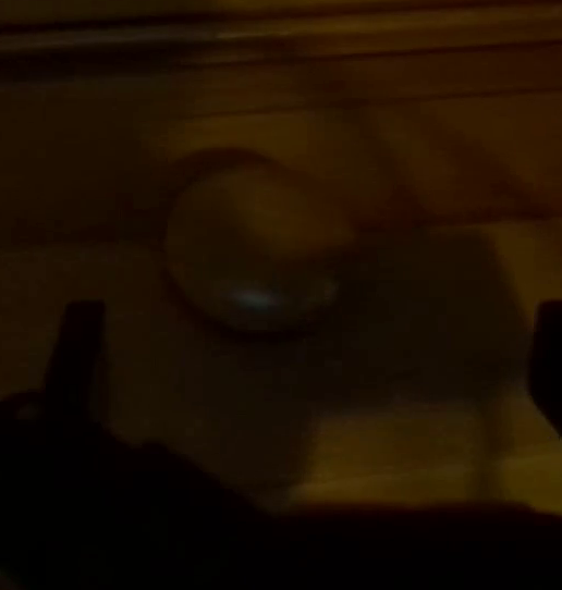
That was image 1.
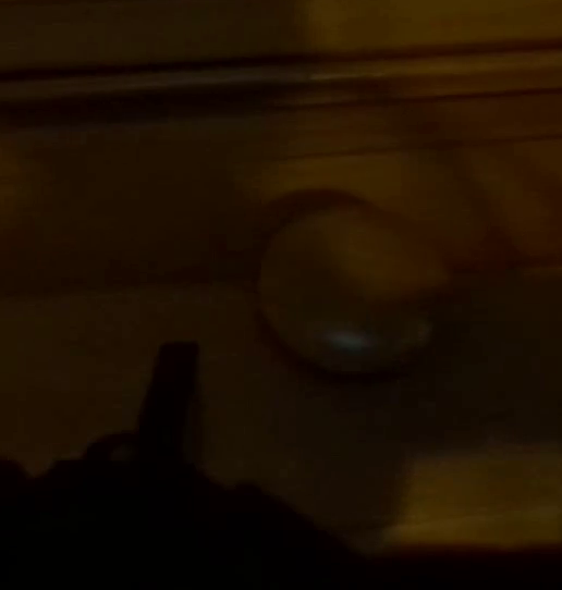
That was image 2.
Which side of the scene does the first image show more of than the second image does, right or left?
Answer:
right
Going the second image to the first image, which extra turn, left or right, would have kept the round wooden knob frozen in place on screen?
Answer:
left
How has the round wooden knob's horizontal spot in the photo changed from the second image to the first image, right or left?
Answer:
left
